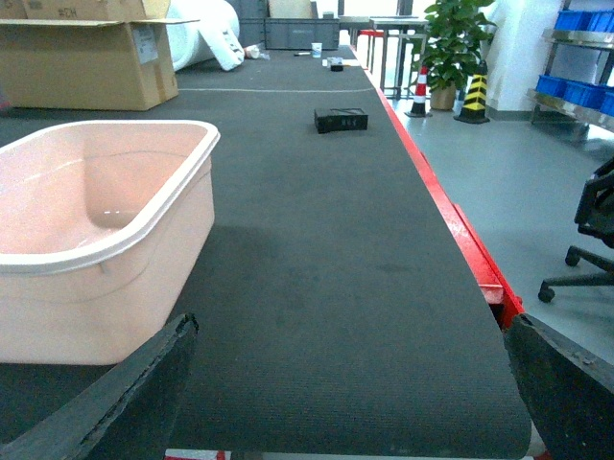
Give the 3D distance separating the office chair at [595, 230] and the box at [106, 240]. [inches] Just the number.
Answer: 67.8
What depth would a depth sensor at the camera report for the office chair at [595, 230]? [inches] Just the number.
Answer: 57.9
So how far away from us is point [136, 180] in this picture? [inches] Just the number.
Answer: 21.5
How far away does point [48, 264] sit from the point where this was shot? [inches] Just the number.
Answer: 9.7
Between point [227, 42] and point [217, 288], how far is it? [inches] Just the number.
Answer: 74.3
Do you think point [227, 42] or the box at [106, 240] is closer to the camera?
Answer: box at [106, 240]
